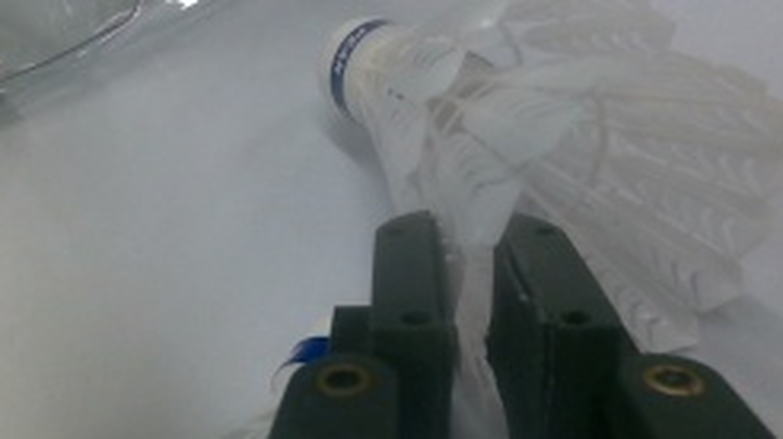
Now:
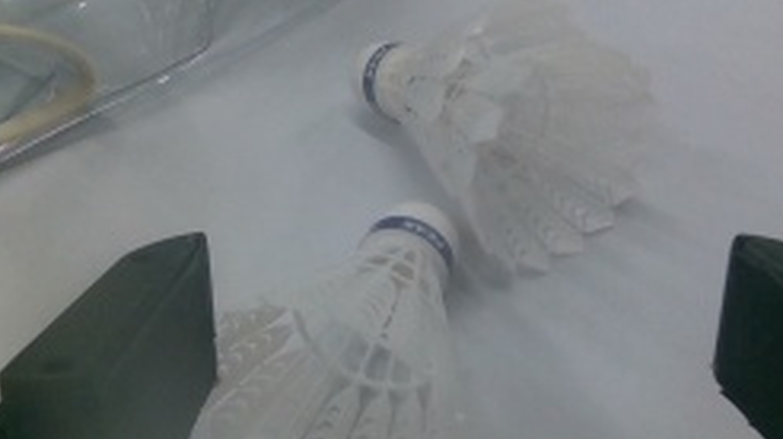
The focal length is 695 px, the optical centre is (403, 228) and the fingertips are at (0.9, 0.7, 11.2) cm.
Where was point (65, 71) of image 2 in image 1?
out of view
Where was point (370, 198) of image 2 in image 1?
[333, 254]
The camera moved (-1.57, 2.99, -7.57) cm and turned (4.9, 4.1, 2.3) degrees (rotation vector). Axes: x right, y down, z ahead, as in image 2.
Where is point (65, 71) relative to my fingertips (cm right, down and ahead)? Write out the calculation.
In image 1: out of view, so can't triangulate
Depth ≈ 27.7 cm
Right of the camera = (x - centre x) * depth / focal length = (65 - 403) * 27.7 / 695 = -13.5 cm
Down from the camera = (y - centre y) * depth / focal length = (71 - 228) * 27.7 / 695 = -6.3 cm
From the fingertips = (right, down, depth) - fingertips = (-13.5, -6.3, 27.7) - (0.9, 0.7, 11.2) = (-14.4, -7.0, 16.5) cm
Between the fingers? no
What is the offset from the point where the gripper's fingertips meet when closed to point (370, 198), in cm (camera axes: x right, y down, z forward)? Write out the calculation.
In image 1: (333, 254)
Lens distortion: small
Without the rotation = (333, 254) rotated by (-4.9, -4.1, -2.3) degrees = (284, 318)
Parallax in y = 318 - 198 = 120 px
Pixels from centre = 318 - 228 = 90 px
Depth = (focal length * move down - pixels from centre * move ahead) / parallax = (695 * 2.99 - 90 * (-7.57)) / 120 = (2078.05 - (-681.3)) / 120 = 2759.35 / 120 = 23.0 cm
Right of the camera = (x - centre x) * depth / focal length = (370 - 403) * 23.0 / 695 = -1.1 cm
Down from the camera = (y - centre y) * depth / focal length = (198 - 228) * 23.0 / 695 = -1.0 cm
From the fingertips = (right, down, depth) - fingertips = (-1.1, -1.0, 23.0) - (0.9, 0.7, 11.2) = (-2.0, -1.7, 11.8) cm
Between the fingers? no
